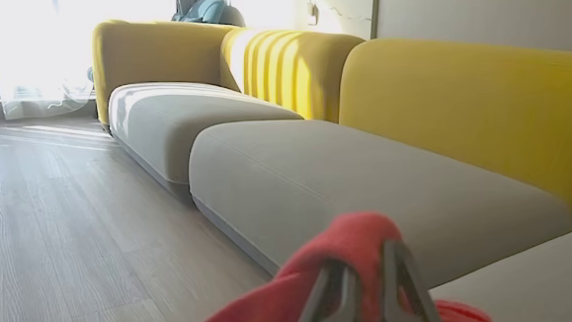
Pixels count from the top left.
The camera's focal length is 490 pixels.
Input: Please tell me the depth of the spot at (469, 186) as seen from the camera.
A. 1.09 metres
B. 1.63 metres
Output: A. 1.09 metres
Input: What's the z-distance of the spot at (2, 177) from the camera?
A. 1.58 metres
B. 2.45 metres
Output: B. 2.45 metres
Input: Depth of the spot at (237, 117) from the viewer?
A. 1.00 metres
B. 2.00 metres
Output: B. 2.00 metres
